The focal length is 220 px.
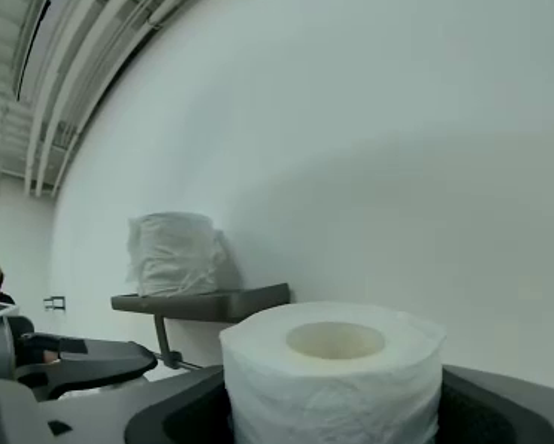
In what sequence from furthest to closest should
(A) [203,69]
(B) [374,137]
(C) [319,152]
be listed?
(A) [203,69]
(C) [319,152]
(B) [374,137]

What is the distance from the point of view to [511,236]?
5.12 inches

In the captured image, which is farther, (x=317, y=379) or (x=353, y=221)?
(x=353, y=221)

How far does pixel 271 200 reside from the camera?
293 mm

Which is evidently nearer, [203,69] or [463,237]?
[463,237]

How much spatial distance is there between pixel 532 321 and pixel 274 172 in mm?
329

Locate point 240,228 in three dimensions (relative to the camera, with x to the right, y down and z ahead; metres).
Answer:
(-0.051, 0.009, 0.317)

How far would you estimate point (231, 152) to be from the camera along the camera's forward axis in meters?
0.360

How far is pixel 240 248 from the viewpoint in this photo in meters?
0.312

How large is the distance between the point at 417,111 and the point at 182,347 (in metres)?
0.497

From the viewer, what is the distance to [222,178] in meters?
0.361

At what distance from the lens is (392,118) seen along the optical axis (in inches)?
8.63

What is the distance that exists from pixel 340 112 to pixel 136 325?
1.987ft

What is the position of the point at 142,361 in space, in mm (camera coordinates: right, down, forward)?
(-114, 106, 155)

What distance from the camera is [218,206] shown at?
354 millimetres

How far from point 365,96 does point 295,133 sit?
0.099m

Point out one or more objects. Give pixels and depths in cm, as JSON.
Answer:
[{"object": "dark holder shelf", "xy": [201, 304], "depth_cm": 19.1}, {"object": "ragged spare roll", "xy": [174, 254], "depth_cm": 26.6}, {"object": "full white toilet paper roll", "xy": [331, 423], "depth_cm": 4.1}]

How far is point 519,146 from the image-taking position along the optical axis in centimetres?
13.7
